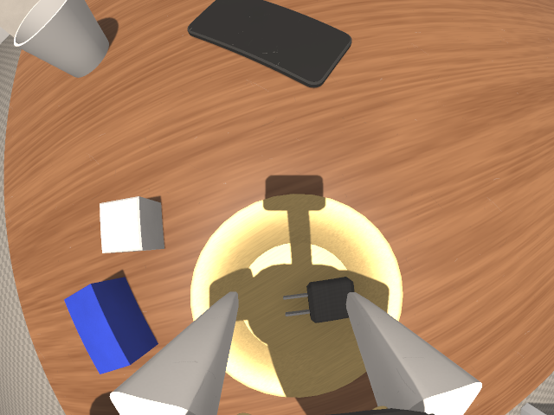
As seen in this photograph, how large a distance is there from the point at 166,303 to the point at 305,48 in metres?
0.25

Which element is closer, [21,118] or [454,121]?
[454,121]

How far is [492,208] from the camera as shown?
195 mm

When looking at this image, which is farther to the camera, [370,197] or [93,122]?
[93,122]

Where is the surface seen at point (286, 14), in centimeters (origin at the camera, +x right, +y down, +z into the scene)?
(0.9, -19.4, 21.9)

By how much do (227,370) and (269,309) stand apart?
0.06 metres

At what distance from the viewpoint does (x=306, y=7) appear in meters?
0.23

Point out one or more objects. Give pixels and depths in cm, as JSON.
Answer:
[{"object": "plate", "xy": [285, 264], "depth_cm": 19.5}, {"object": "cup", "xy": [63, 35], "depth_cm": 16.3}, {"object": "cube", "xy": [131, 225], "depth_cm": 17.0}, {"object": "plug", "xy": [325, 299], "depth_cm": 17.4}, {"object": "phone", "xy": [273, 38], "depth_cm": 21.5}, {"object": "block", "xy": [110, 324], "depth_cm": 15.4}]

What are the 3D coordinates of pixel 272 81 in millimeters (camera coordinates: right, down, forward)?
(-4, -111, 218)

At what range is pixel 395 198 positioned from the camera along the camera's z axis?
201mm

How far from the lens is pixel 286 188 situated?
20.6 centimetres

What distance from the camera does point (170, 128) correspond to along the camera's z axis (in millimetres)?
218

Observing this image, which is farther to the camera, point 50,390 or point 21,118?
point 50,390

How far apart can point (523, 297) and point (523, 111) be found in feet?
0.69

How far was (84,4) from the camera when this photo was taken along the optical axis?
0.546ft

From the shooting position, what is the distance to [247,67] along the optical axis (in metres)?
0.22

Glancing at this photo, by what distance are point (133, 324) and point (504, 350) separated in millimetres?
355

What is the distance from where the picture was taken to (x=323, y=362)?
18.0 centimetres
